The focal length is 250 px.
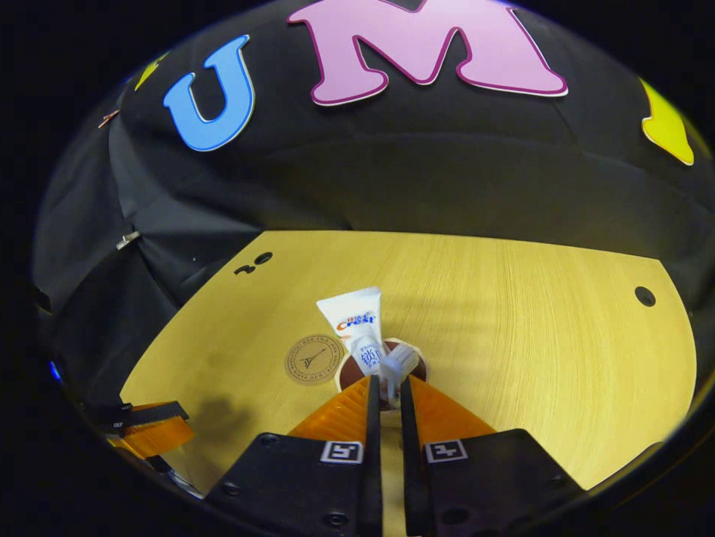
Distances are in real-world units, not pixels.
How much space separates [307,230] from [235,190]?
0.234 metres

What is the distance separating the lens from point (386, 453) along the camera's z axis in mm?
156

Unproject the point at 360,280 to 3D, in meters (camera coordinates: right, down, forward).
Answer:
(0.004, 0.024, 0.416)

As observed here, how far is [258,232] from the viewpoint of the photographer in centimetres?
72.0

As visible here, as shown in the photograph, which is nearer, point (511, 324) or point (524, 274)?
point (511, 324)

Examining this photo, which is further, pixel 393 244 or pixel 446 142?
pixel 393 244

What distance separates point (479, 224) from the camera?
381 mm

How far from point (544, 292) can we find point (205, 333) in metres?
0.618

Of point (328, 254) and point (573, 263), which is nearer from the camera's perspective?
point (573, 263)

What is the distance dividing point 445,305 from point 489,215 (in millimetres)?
194

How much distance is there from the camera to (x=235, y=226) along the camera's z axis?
27.29 inches

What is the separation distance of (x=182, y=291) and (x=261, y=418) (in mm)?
820

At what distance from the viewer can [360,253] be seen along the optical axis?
0.486 m

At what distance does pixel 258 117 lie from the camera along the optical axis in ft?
1.061

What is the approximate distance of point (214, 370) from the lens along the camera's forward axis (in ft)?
1.067

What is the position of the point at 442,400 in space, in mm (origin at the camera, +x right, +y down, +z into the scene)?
(42, 77, 100)

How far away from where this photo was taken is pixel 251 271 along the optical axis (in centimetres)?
56.8

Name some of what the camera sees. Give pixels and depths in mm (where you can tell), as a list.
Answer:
- toothbrush (398, 365)
- coaster (313, 359): 300 mm
